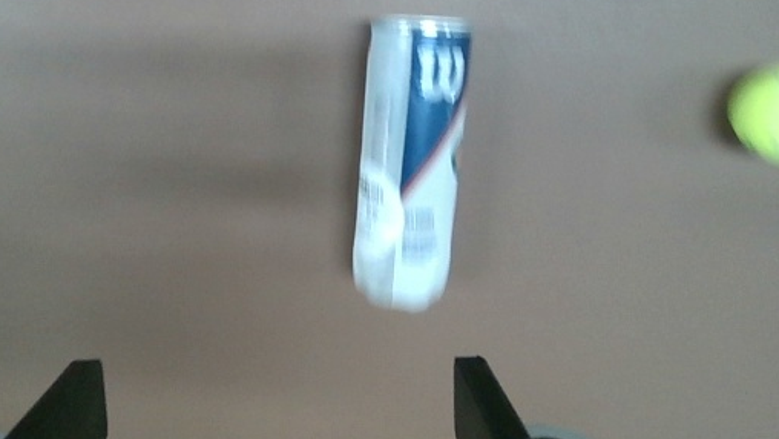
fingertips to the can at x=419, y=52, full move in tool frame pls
Right: 3.1 in, up: 3.8 in, forward: 9.5 in
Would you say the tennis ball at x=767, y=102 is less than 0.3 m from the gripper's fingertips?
No
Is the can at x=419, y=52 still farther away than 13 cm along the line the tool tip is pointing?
Yes
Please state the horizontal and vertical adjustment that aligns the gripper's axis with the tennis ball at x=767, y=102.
Right: 12.7 in, up: 2.6 in
